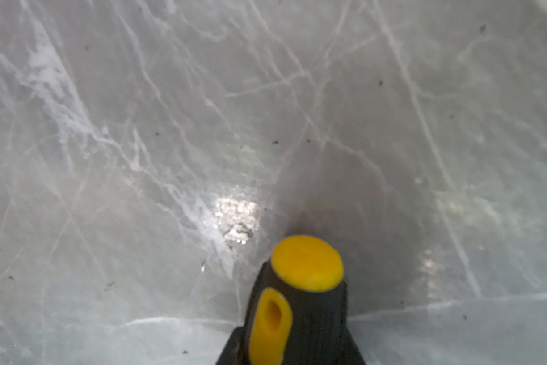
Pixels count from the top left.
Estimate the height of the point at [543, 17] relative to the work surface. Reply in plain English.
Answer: It's 0.0 cm up.
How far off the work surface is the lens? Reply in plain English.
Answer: The camera is at 7.9 cm.
